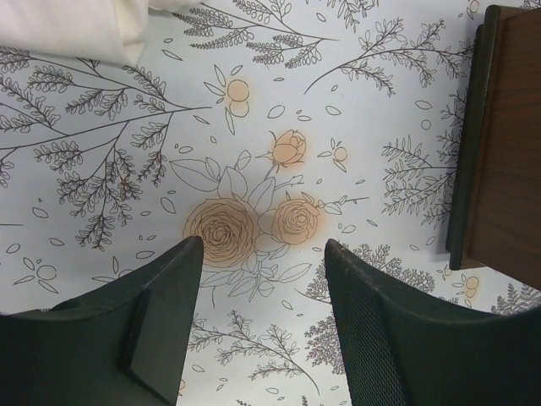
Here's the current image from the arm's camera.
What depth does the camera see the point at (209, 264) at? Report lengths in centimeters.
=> 17.6 cm
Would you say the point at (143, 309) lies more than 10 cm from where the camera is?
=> nope
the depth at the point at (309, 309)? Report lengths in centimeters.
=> 19.9 cm
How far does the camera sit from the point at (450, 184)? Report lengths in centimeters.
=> 20.4 cm
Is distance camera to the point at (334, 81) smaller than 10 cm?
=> nope
